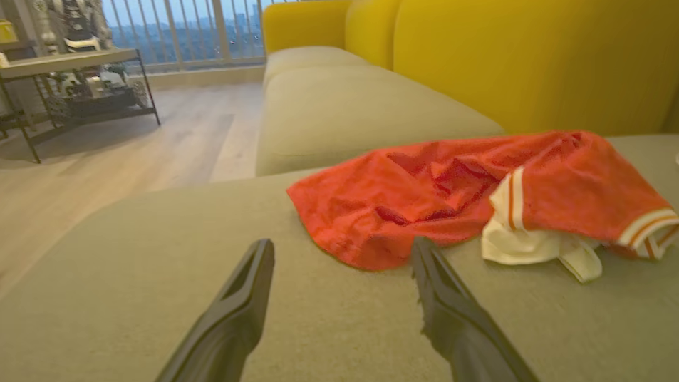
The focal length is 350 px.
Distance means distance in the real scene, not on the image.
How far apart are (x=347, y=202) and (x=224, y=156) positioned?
4.770 feet

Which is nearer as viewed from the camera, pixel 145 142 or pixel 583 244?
pixel 583 244

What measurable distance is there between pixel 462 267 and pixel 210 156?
1.583 m

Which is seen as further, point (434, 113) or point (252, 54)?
point (252, 54)

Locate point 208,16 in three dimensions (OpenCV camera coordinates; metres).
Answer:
(-1.304, -1.737, 3.428)

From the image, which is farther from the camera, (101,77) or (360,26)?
(101,77)

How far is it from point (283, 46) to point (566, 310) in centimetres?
277.5

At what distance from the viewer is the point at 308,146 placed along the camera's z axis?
726 millimetres

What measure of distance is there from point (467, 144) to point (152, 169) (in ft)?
5.029

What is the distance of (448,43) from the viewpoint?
1.083 m

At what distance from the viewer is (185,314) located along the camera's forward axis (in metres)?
0.263

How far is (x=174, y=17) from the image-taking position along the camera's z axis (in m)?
3.399

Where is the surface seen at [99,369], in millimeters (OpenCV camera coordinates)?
(-163, 121, 228)

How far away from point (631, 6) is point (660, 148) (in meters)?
0.294

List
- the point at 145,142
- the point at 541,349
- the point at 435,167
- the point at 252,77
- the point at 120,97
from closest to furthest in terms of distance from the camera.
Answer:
the point at 541,349, the point at 435,167, the point at 145,142, the point at 120,97, the point at 252,77

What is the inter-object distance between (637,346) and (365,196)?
23.5cm

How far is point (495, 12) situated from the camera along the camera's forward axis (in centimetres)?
84.2

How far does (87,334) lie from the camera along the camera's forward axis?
0.257m

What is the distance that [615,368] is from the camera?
0.710 ft

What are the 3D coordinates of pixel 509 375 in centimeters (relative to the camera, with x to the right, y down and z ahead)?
(3.1, 3.4, 6.4)

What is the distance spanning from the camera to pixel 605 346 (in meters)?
0.227

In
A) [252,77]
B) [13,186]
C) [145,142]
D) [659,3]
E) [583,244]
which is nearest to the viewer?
[583,244]

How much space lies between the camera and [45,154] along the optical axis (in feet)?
5.965
